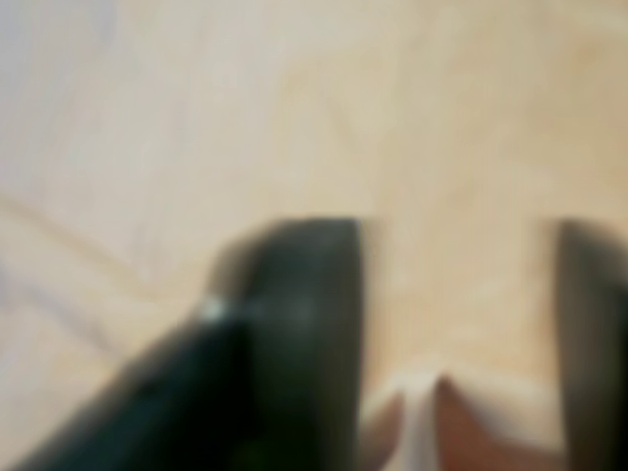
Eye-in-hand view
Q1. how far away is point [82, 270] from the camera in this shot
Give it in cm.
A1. 32 cm.

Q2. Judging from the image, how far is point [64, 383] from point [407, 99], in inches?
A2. 6 in.

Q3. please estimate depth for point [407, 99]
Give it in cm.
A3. 27 cm.

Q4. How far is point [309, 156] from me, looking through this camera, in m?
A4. 0.28 m.

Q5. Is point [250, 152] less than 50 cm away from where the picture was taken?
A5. Yes.

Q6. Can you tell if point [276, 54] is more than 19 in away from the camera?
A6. No.

